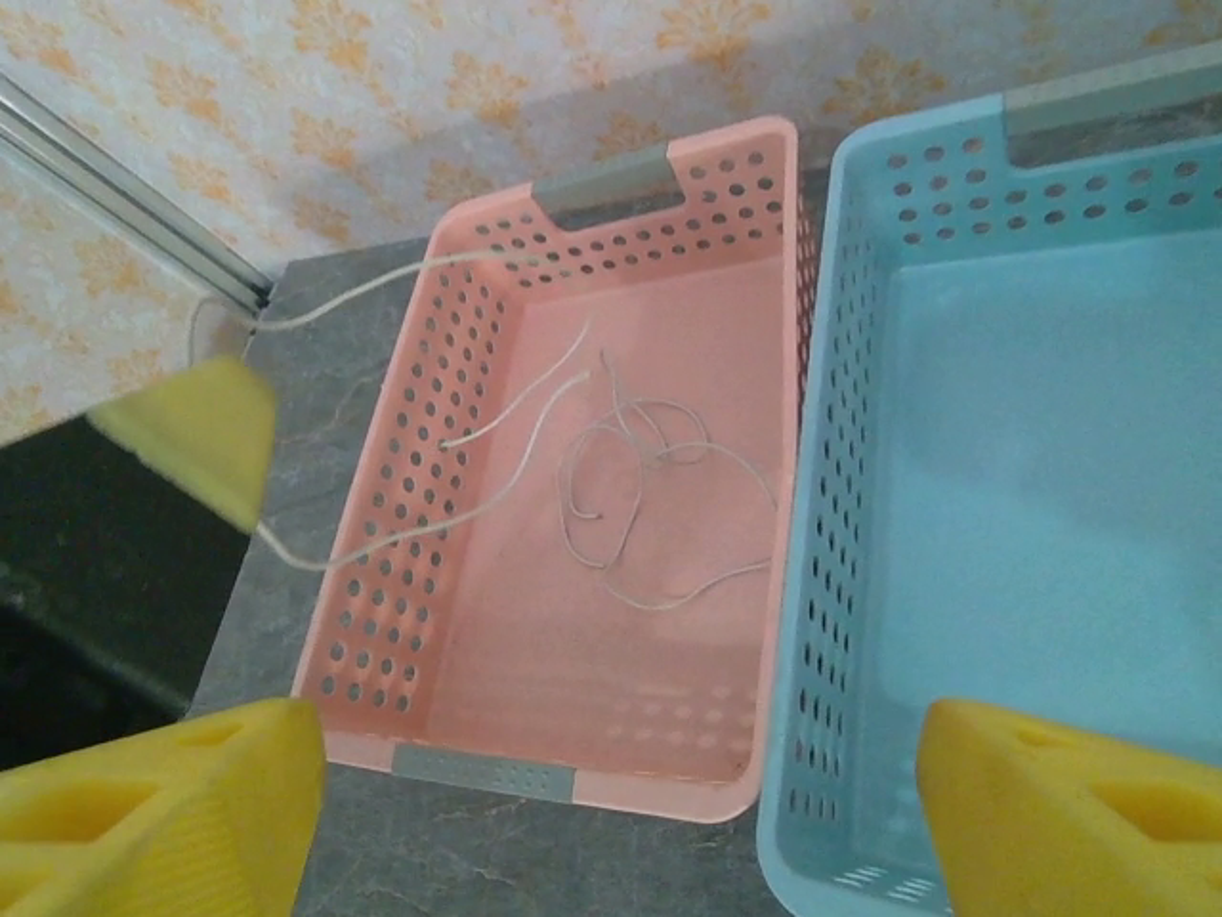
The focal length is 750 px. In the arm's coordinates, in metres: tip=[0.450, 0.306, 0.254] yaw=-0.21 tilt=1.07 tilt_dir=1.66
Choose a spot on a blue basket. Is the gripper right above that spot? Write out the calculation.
Blue basket: at (1032, 440)
Where the gripper would land: (911, 839)
Gap right in the picture ≈ 0.076 m
Gap up in the picture ≈ 0.144 m
Picture right, in the arm's axes = (cos(yaw), sin(yaw)) = (cos(-0.21), sin(-0.21)) = (0.978, -0.208)
Picture up, in the arm's axes = (-sin(yaw), cos(yaw)) = (0.208, 0.978)
Move = gap right · picture right + gap up · picture up = 0.076 · (0.978, -0.208) + 0.144 · (0.208, 0.978) = (0.104, 0.125) m
Goal = tip + move = (0.450, 0.306) + (0.104, 0.125) = (0.554, 0.431) m
Distance to move = √(0.104² + 0.125²) = 0.163 m
Lined up (within 0.02 m)? 0.163 ≥ 0.02, so no
